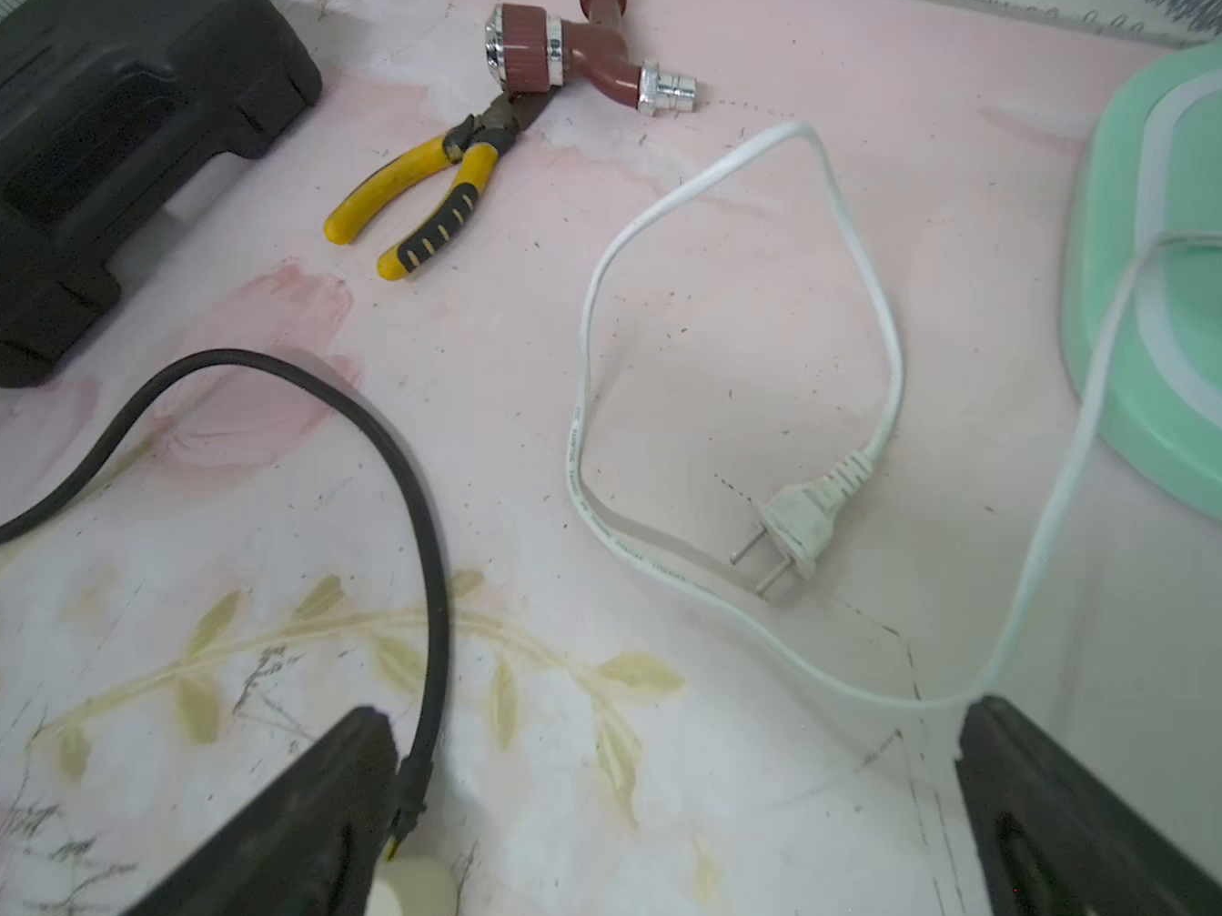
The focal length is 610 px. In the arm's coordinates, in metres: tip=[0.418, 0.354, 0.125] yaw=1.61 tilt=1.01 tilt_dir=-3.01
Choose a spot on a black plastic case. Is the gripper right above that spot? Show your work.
Black plastic case: pixel (42, 164)
Going straight down, the gripper lands at: (727, 760)
Error right in the picture ≈ -0.330 m
Error up in the picture ≈ 0.239 m
Picture right, in the arm's axes = (cos(yaw), sin(yaw)) = (cos(1.61), sin(1.61)) = (-0.039, 0.999)
Picture up, in the arm's axes = (-sin(yaw), cos(yaw)) = (-0.999, -0.039)
Move = error right * picture right + error up * picture up = -0.330 * (-0.039, 0.999) + 0.239 * (-0.999, -0.039) = (-0.226, -0.339) m
New position = tip + move = (0.418, 0.354) + (-0.226, -0.339) = (0.192, 0.015) m
Distance to move = sqrt((-0.226)^2 + (-0.339)^2) = 0.407 m
Lined up (within 0.02 m)? 0.407 >= 0.02, so no
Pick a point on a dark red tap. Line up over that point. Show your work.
Dark red tap: pixel (562, 55)
Going straight down, the gripper lands at: (727, 760)
Error right in the picture ≈ -0.071 m
Error up in the picture ≈ 0.299 m
Picture right, in the arm's axes = (cos(yaw), sin(yaw)) = (cos(1.61), sin(1.61)) = (-0.039, 0.999)
Picture up, in the arm's axes = (-sin(yaw), cos(yaw)) = (-0.999, -0.039)
Move = error right * picture right + error up * picture up = -0.071 * (-0.039, 0.999) + 0.299 * (-0.999, -0.039) = (-0.296, -0.083) m
New position = tip + move = (0.418, 0.354) + (-0.296, -0.083) = (0.122, 0.271) m
Distance to move = sqrt((-0.296)^2 + (-0.083)^2) = 0.307 m
Lined up to begin with (within 0.02 m)? 0.307 >= 0.02, so no
